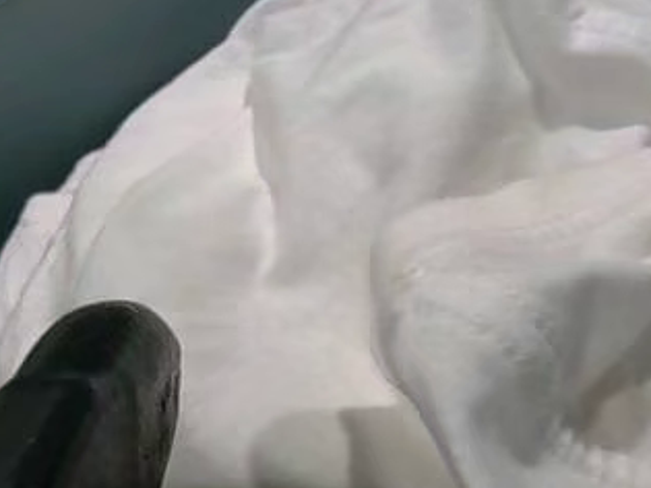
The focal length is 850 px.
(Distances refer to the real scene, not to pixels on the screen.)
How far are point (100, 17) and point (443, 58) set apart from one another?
0.20 meters

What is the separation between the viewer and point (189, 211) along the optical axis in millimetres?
198

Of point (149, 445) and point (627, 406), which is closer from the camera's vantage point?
point (149, 445)

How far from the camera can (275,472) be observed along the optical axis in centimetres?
15.7

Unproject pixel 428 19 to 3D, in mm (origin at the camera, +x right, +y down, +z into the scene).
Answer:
(25, -54, 206)

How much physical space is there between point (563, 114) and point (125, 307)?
0.428 ft

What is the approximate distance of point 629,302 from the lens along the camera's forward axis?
0.14m

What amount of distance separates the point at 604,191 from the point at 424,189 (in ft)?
0.13

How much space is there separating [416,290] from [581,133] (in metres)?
0.08

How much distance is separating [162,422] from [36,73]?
0.27 meters

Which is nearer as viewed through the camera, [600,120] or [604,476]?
[604,476]

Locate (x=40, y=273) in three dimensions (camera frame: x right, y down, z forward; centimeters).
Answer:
(-7.9, 0.9, 23.3)

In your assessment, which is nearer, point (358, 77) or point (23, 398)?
point (23, 398)

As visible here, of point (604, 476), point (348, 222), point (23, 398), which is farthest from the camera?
point (348, 222)

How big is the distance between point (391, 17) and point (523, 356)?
11.2 cm

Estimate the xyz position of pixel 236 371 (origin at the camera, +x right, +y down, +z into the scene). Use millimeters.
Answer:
(-19, 26, 172)

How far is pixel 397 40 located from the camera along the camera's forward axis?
0.20 meters

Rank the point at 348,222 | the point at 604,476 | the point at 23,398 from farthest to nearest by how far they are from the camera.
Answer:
the point at 348,222 > the point at 604,476 > the point at 23,398

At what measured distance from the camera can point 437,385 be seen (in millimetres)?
121

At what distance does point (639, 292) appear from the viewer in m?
0.14

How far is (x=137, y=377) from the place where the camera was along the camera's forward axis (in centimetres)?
8.9

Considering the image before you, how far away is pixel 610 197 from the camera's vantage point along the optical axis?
0.533ft

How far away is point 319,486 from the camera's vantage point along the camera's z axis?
0.15 meters
